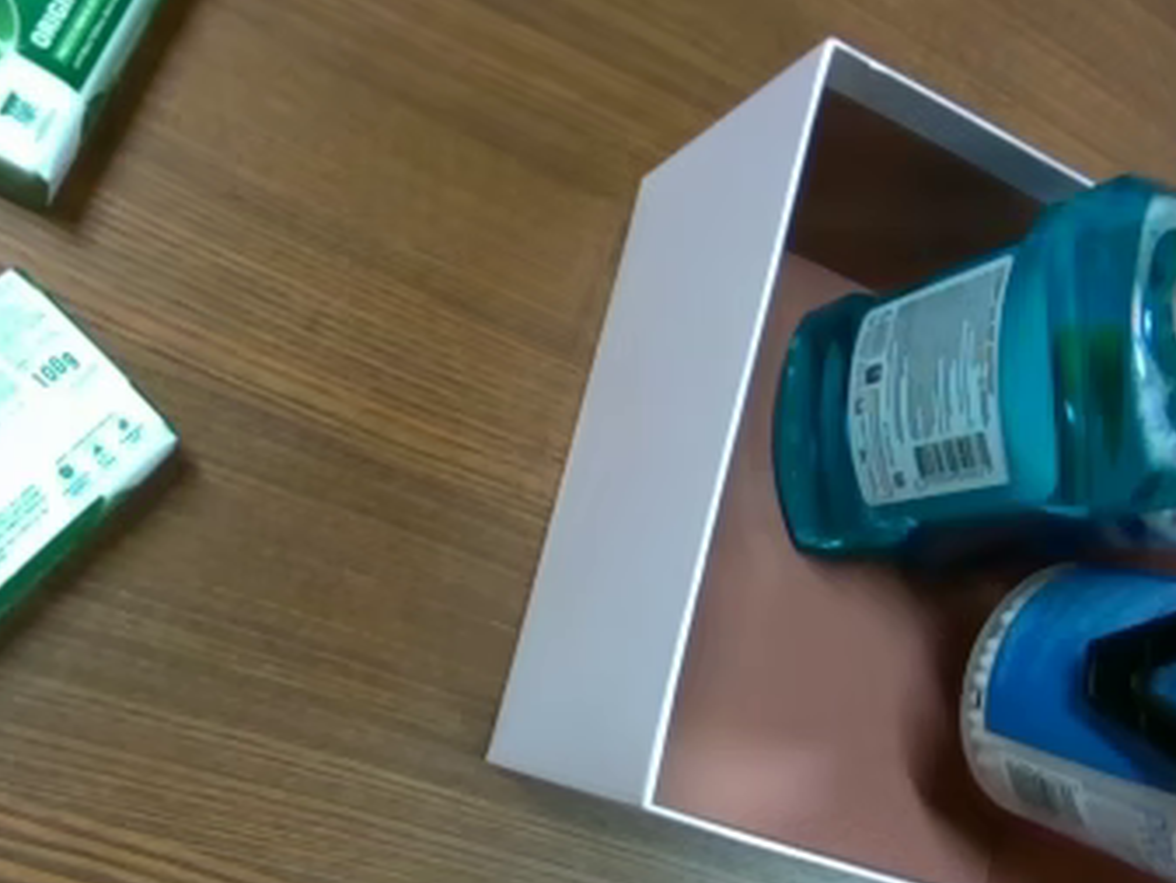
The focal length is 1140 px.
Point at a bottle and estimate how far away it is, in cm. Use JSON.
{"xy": [1006, 389], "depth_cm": 27.0}
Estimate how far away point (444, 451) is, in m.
0.327
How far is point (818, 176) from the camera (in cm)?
32.5
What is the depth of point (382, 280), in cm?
32.5
